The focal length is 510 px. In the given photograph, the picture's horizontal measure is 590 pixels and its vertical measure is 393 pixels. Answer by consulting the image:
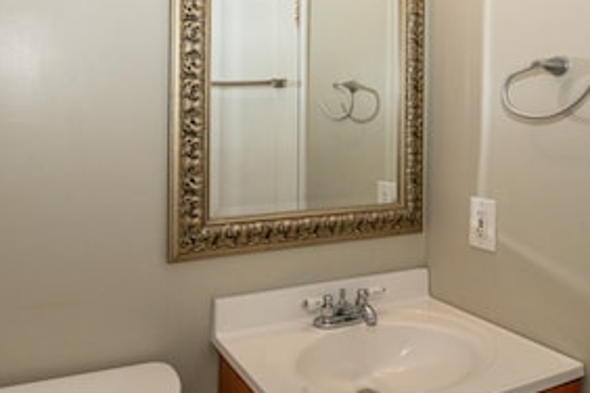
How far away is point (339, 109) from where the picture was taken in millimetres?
1372

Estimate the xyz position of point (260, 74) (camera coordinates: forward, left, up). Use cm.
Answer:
(125, 9, 32)

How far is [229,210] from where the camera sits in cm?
127

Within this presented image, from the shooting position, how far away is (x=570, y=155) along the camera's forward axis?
110cm

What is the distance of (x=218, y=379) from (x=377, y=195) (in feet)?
2.04

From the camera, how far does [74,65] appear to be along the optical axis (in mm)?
1065

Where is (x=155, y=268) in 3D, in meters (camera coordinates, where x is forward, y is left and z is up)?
(1.22, 0.32, -0.15)

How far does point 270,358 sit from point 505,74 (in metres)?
0.86

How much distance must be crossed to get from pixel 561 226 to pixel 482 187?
9.2 inches

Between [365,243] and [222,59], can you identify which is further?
[365,243]

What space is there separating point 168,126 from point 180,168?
100 millimetres

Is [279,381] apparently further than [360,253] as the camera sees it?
No

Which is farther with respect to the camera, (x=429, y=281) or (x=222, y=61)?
(x=429, y=281)

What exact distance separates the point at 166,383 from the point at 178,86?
24.7 inches

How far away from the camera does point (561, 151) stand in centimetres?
111

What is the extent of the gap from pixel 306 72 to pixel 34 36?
64 centimetres

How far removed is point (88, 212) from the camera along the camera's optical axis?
1129mm

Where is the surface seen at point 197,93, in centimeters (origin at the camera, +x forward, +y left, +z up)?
(116, 23, 25)

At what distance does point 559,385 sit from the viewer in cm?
112

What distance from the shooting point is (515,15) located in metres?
1.17

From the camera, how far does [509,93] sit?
1.22 metres
